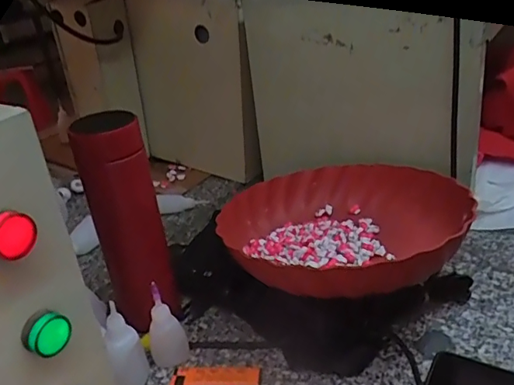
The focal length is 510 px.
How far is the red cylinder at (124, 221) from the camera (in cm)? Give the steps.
Endpoints: (85, 116), (146, 331)
True size ~ 22.2 cm
Size in pixels = sqrt((146 - 85)**2 + (331 - 116)**2) = 223 px
Depth = focal length * true size / size in pixels = 510 * 22.2 / 223 = 50.8 cm
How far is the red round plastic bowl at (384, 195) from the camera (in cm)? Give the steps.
Endpoints: (216, 228), (470, 228)
True size ~ 26.3 cm
Size in pixels = 470 - 216 = 254 px
Depth = focal length * true size / size in pixels = 510 * 26.3 / 254 = 52.8 cm
